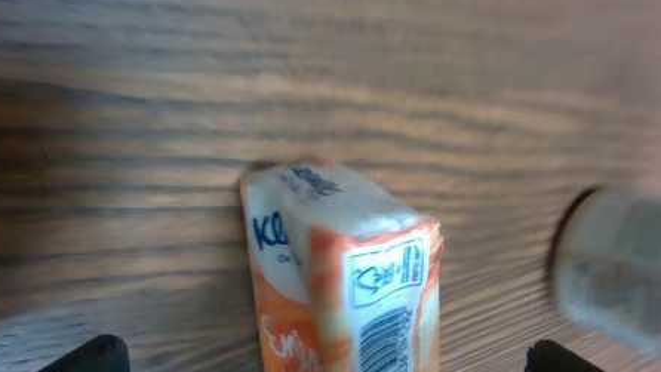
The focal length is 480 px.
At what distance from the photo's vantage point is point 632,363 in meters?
0.308

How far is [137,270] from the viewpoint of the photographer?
11.5 centimetres

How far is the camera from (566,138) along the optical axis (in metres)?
0.208

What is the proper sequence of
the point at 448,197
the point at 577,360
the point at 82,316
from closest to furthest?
the point at 577,360
the point at 82,316
the point at 448,197

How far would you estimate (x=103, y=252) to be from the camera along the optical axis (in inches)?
4.33

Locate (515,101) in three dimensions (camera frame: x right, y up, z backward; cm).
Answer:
(7.0, 3.2, -18.2)

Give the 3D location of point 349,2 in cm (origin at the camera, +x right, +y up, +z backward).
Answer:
(0.5, 5.1, -13.2)

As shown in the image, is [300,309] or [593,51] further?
[593,51]

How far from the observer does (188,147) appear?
0.116 metres

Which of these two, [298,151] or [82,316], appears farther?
[298,151]

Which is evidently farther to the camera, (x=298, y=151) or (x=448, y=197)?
(x=448, y=197)

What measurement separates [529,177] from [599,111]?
0.054 metres

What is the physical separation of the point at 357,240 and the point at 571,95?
162 millimetres

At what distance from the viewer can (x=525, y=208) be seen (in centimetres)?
20.1

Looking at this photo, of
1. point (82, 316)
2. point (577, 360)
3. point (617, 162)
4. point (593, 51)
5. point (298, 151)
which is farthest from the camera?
point (617, 162)

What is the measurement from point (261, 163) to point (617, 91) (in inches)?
7.25

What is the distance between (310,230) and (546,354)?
48 millimetres

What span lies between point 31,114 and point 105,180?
0.77 inches

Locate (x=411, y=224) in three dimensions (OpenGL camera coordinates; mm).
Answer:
(15, -7, -88)

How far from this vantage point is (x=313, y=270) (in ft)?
0.284

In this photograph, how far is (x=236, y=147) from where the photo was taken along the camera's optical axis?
12.3 centimetres

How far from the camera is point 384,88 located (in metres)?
0.146

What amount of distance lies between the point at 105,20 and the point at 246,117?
38mm
